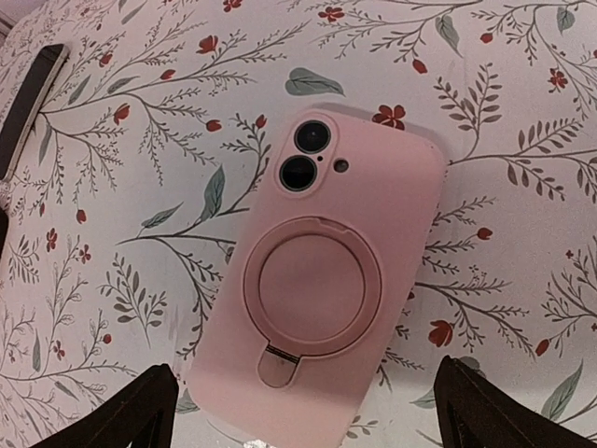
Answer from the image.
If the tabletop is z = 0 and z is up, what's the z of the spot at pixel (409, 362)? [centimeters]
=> 0.0 centimeters
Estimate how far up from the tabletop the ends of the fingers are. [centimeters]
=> 3.8 centimeters
